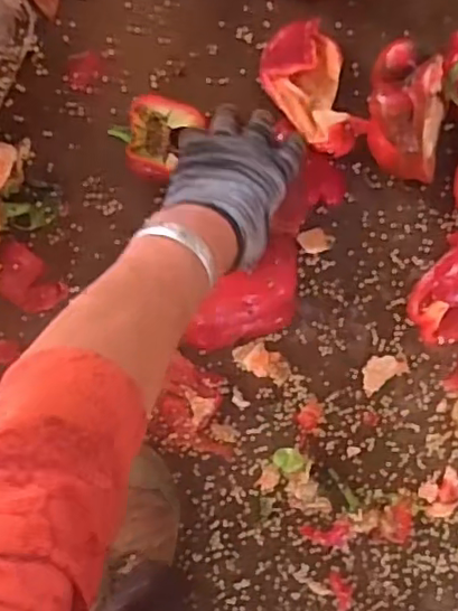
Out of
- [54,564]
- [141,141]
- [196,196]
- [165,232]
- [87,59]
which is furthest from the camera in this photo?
[87,59]

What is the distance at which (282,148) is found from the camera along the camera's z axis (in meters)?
0.534

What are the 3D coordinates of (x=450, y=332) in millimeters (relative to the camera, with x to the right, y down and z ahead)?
(198, 27, 588)

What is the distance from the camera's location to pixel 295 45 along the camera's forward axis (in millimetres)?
604

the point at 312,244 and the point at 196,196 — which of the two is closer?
the point at 196,196

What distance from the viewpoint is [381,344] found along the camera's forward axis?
2.009ft

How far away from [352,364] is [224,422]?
13.2cm

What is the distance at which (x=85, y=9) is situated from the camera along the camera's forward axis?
645 mm

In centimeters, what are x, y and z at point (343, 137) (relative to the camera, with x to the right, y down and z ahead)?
(9.9, -14.2, 59.6)

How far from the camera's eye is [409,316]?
23.61 inches

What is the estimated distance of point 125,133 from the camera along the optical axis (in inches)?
22.87

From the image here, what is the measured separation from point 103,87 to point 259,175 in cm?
22.7

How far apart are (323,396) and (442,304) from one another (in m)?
0.135

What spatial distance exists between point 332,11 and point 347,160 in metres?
0.129

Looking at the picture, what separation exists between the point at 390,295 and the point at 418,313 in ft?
0.104

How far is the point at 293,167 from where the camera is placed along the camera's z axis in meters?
0.534

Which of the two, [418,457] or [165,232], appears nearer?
[165,232]

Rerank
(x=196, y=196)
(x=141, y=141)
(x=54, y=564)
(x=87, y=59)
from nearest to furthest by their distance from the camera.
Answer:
(x=54, y=564), (x=196, y=196), (x=141, y=141), (x=87, y=59)

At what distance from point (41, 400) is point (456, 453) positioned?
442 mm

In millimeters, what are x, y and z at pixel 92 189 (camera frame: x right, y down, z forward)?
(-128, -105, 639)

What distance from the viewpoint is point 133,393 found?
0.324m

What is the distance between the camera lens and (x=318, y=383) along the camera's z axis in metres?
0.615
